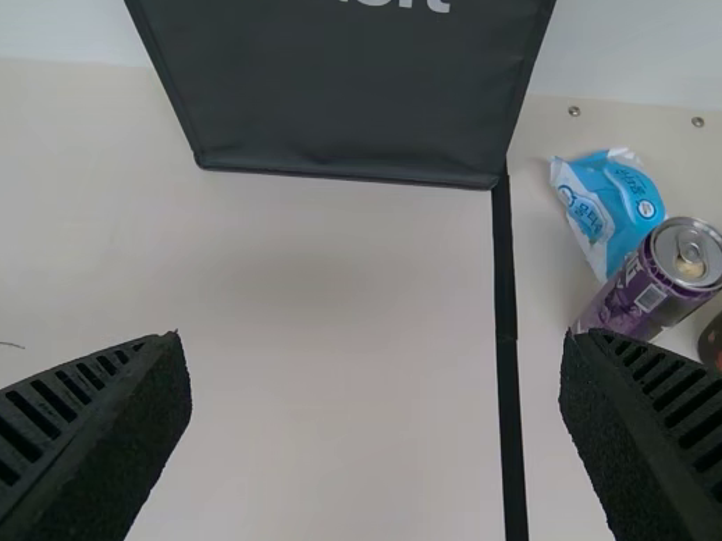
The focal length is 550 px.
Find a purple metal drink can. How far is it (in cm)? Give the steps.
Location: (680, 266)
Opposite edges: (625, 261), (682, 318)
Size in pixels = √((682 - 625)² + (318 - 261)²) = 81 px
True size ≈ 5.2 cm
Distance from the camera = focal length × true size / size in pixels = 550 × 5.2 / 81 = 35.3 cm
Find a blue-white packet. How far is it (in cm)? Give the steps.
Location: (612, 200)
Opposite edges: (570, 223), (653, 182)
Size in pixels = √((653 - 570)² + (223 - 182)²) = 93 px
True size ≈ 7.9 cm
Distance from the camera = focal length × true size / size in pixels = 550 × 7.9 / 93 = 46.7 cm
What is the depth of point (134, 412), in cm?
9.0
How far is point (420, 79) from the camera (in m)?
0.42
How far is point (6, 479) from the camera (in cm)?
7.3
